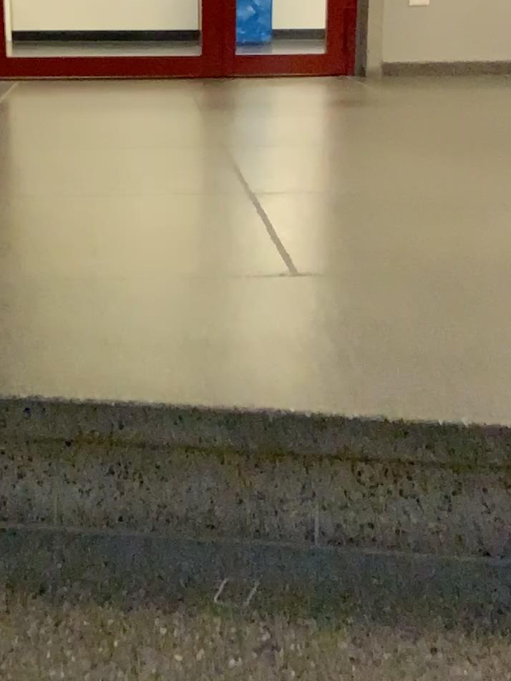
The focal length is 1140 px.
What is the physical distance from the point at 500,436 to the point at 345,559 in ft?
0.72

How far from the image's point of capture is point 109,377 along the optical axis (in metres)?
1.33

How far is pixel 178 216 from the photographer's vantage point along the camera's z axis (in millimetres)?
2145

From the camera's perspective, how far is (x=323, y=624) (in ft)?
3.86

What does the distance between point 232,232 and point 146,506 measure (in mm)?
803

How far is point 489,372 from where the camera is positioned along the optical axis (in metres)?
1.38

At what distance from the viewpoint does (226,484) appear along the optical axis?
1306mm

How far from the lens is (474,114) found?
3695 mm

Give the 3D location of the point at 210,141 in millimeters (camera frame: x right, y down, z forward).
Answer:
(-120, -538, 3062)

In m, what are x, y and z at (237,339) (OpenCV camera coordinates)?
(-0.02, 0.00, 1.46)

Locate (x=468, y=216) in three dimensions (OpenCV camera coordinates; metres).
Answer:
(0.40, -0.23, 2.17)

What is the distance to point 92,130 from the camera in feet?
10.7

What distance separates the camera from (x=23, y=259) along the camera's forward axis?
183cm

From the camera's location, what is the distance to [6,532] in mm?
1318
